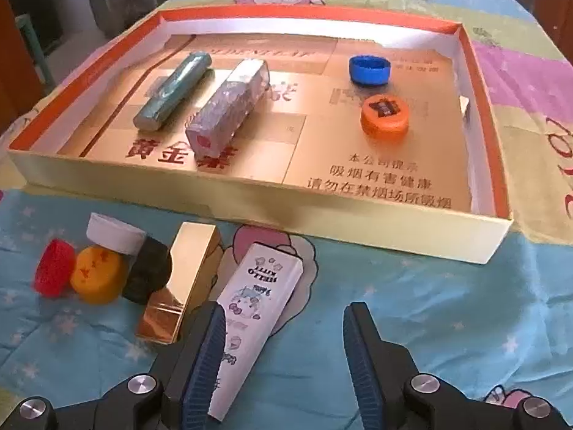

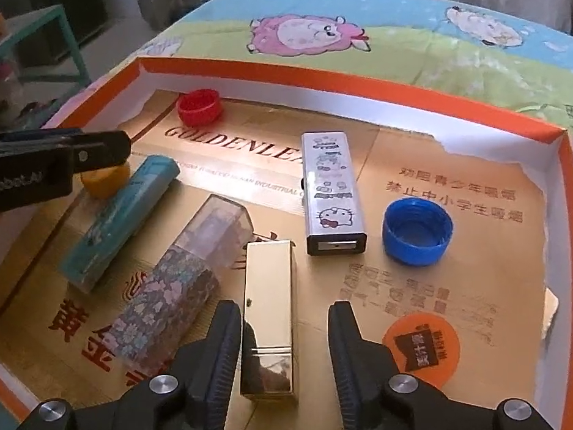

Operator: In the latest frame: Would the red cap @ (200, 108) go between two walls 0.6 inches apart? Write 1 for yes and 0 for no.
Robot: 0
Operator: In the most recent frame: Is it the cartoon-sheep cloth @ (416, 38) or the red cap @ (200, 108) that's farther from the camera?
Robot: Depth comparison of the cartoon-sheep cloth @ (416, 38) and the red cap @ (200, 108): the farther is the cartoon-sheep cloth.
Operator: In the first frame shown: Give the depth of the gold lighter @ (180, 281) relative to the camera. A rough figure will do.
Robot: From where the picture was taken, the gold lighter @ (180, 281) is about 6 inches away.
